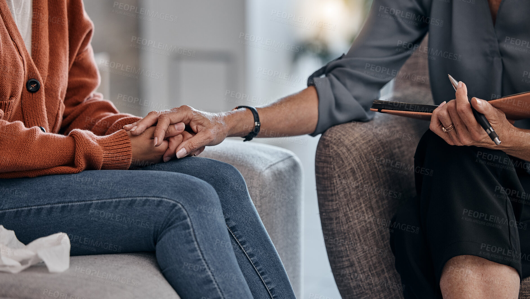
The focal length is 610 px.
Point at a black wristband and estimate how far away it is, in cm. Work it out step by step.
Pixel: (255, 123)
Endpoints: (249, 106), (254, 136)
Apparent size = sqrt((254 - 249)^2 + (136 - 106)^2) = 30 px
Actual size ≈ 6.0 cm
Depth = focal length * actual size / apparent size = 610 * 6.0 / 30 = 122.0 cm
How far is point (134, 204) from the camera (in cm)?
84.6
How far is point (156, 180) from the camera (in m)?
0.88
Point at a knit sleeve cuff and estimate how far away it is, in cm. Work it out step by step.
Pixel: (115, 150)
Endpoints: (114, 133), (117, 169)
Apparent size = sqrt((117 - 114)^2 + (169 - 133)^2) = 36 px
Actual size ≈ 5.6 cm
Depth = focal length * actual size / apparent size = 610 * 5.6 / 36 = 94.9 cm
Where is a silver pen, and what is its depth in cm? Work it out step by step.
Pixel: (480, 116)
Endpoints: (448, 73), (499, 144)
Apparent size = sqrt((499 - 448)^2 + (144 - 73)^2) = 87 px
Actual size ≈ 13.1 cm
Depth = focal length * actual size / apparent size = 610 * 13.1 / 87 = 91.9 cm
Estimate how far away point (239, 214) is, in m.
0.95
